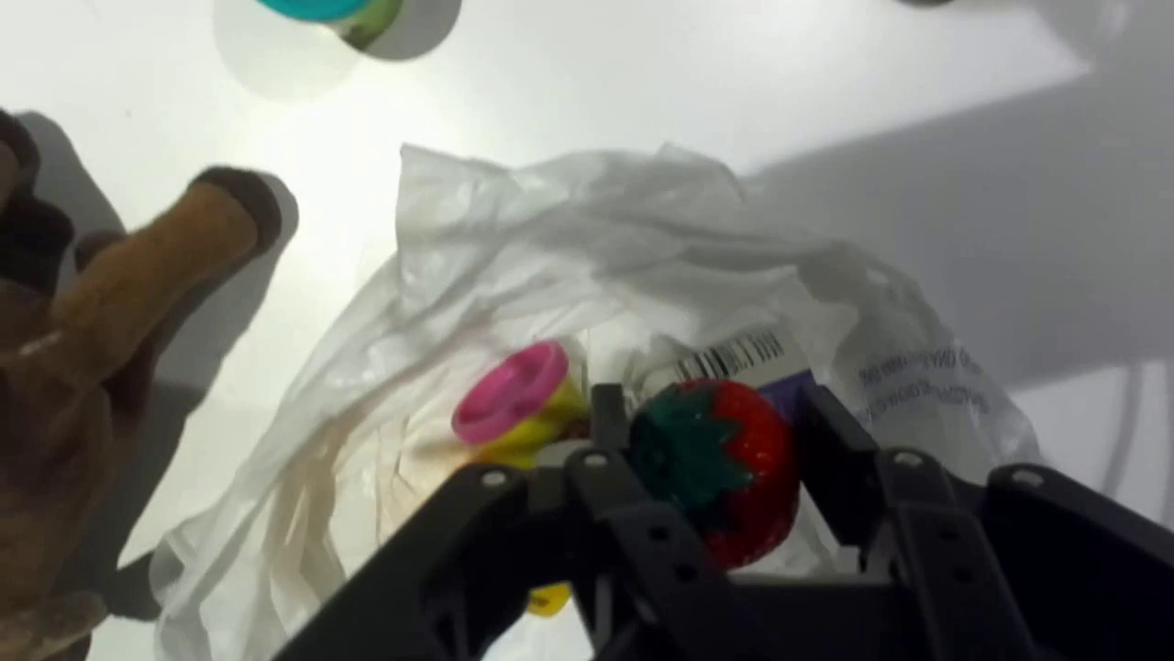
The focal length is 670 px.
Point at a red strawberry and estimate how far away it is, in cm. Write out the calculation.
Pixel: (715, 466)
Endpoints: (657, 394), (789, 529)
Apparent size = √((789 − 657)² + (529 − 394)²) = 189 px
Actual size ≈ 4.3 cm
Depth = focal length × actual size ÷ apparent size = 670 × 4.3 ÷ 189 = 15.2 cm
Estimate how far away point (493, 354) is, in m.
0.273
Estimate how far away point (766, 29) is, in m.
0.263
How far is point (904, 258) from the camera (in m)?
0.286
